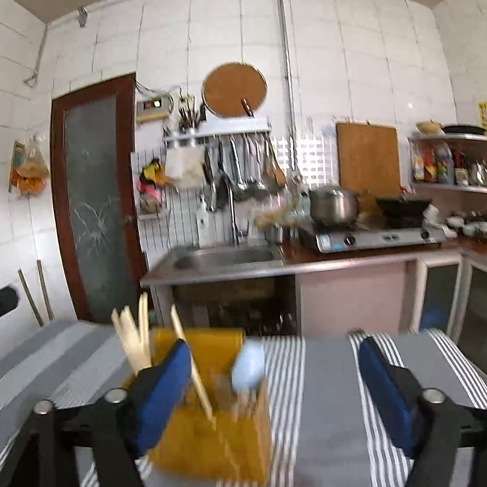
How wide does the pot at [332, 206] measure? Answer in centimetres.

22 centimetres

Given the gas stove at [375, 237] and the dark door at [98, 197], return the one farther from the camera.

The dark door

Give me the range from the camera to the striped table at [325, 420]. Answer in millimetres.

331 millimetres

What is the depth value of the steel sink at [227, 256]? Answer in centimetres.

125 centimetres

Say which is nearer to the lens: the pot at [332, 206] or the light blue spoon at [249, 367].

The light blue spoon

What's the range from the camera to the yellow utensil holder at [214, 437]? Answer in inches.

8 inches

